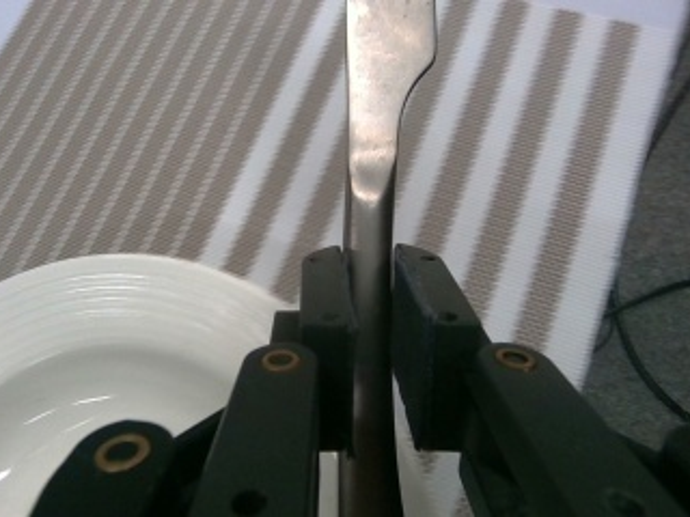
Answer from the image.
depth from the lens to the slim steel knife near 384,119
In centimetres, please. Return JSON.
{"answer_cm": 9.7}
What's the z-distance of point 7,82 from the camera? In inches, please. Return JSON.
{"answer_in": 8.8}
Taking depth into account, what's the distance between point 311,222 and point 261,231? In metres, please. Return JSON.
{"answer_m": 0.021}
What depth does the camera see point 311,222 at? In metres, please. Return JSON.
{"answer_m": 0.189}
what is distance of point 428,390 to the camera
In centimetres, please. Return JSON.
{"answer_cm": 7.7}
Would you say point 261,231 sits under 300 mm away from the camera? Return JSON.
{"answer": true}
